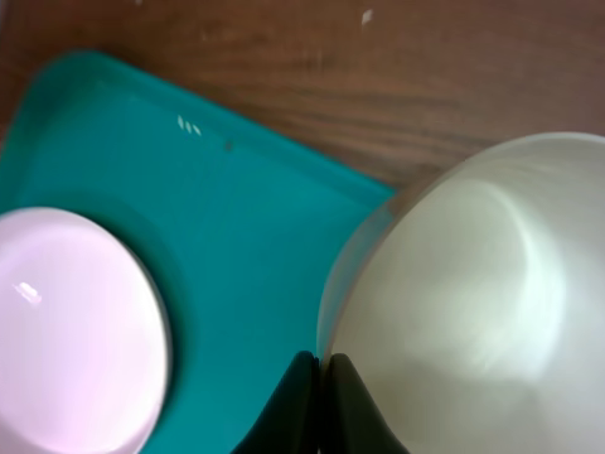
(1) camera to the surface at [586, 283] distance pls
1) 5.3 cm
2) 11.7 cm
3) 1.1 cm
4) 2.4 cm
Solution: 2
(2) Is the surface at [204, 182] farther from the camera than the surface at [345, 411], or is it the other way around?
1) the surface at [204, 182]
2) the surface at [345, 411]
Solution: 1
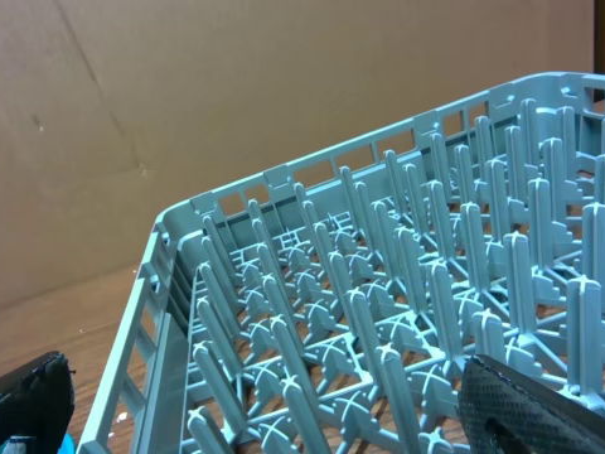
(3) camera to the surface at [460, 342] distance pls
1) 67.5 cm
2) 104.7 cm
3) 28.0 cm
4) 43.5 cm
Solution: 3
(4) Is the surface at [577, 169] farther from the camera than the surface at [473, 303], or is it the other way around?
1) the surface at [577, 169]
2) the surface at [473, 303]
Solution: 1
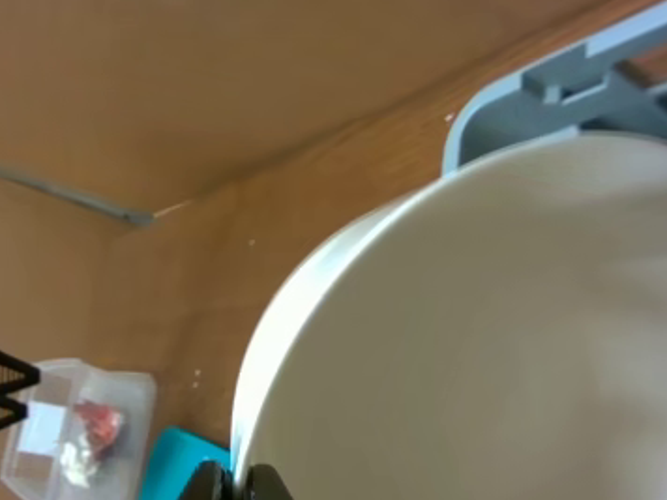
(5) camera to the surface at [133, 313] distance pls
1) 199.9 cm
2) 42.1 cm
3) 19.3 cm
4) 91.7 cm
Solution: 4
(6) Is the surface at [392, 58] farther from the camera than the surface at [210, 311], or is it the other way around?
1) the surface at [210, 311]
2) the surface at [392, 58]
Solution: 1
